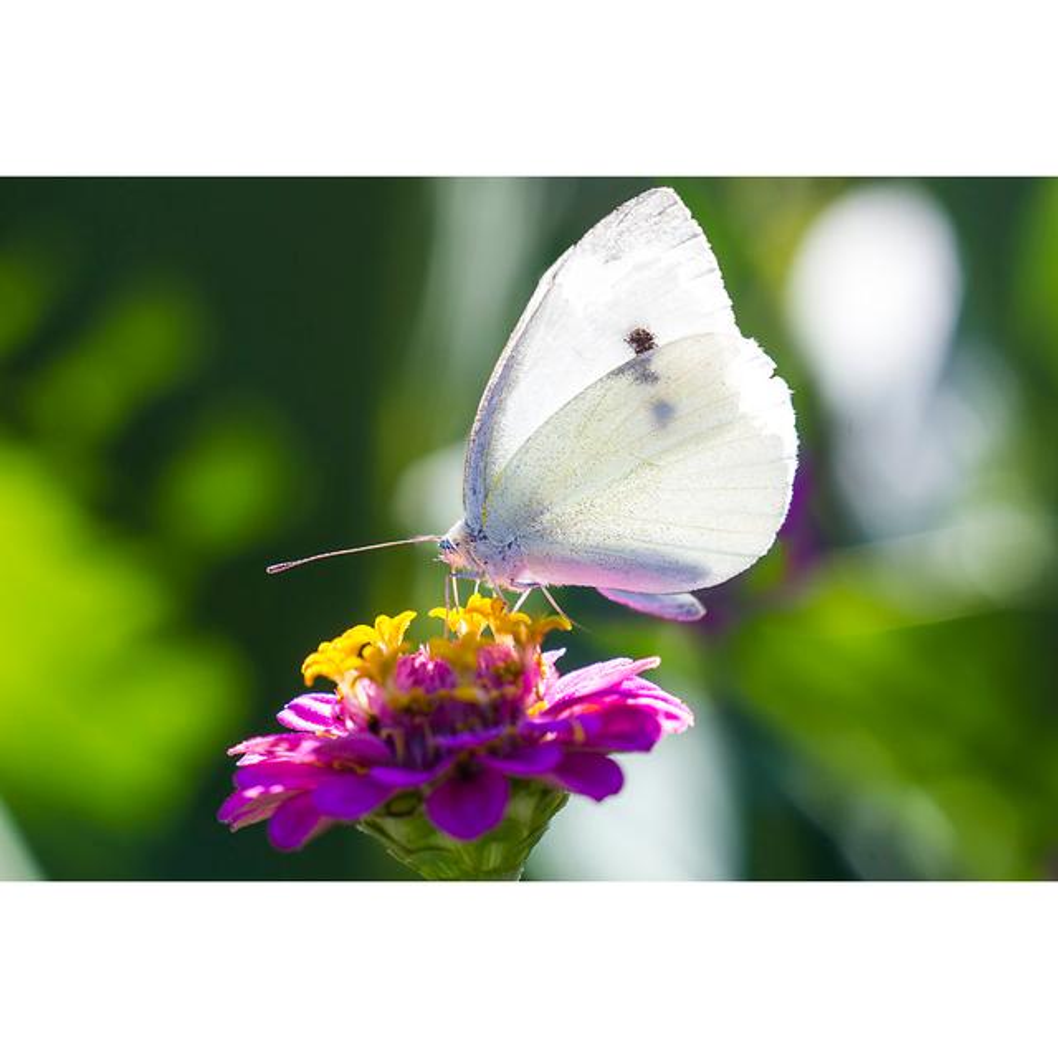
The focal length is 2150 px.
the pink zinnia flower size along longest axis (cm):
3.0
